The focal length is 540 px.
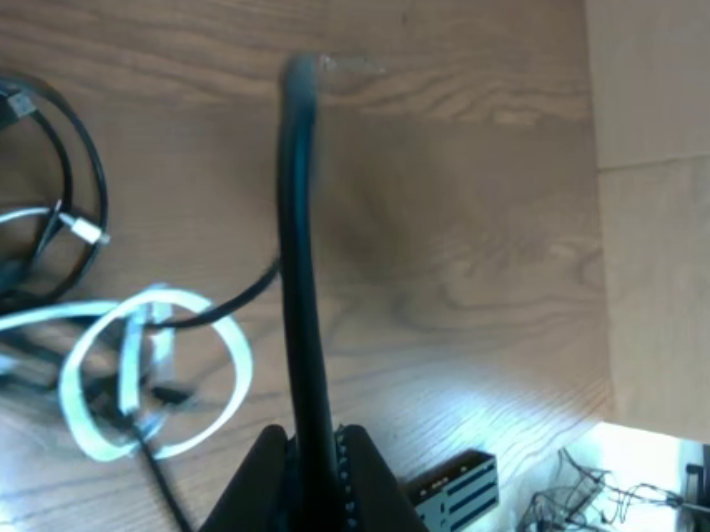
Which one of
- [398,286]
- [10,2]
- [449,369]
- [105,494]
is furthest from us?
[449,369]

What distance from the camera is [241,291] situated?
43.0 centimetres

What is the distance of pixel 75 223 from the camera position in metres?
0.341

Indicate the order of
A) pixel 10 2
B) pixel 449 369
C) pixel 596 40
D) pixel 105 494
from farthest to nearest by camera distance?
1. pixel 596 40
2. pixel 449 369
3. pixel 105 494
4. pixel 10 2

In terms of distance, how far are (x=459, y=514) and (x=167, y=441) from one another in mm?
349

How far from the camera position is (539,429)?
0.740 metres

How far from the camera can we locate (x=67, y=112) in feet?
1.116

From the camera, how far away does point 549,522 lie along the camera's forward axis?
248.3 cm

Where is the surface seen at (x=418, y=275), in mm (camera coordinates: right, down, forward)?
(65, 10, 574)

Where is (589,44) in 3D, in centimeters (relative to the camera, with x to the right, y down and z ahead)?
(35.5, -33.8, 84.5)

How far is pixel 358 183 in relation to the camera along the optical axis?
517 millimetres

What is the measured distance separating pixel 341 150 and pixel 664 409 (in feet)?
2.171

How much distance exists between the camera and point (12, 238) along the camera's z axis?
318mm

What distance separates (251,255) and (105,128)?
0.475 feet

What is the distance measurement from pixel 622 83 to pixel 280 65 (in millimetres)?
590

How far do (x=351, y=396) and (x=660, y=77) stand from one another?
639 millimetres

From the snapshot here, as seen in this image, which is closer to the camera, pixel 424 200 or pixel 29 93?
pixel 29 93

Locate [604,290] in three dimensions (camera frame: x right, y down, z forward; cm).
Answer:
(38.8, 3.8, 87.4)

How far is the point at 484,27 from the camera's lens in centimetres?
65.9

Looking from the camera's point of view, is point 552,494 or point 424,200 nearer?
point 424,200

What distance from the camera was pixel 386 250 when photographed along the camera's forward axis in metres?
0.543

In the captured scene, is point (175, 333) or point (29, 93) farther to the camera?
point (175, 333)

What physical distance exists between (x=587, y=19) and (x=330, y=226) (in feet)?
2.018
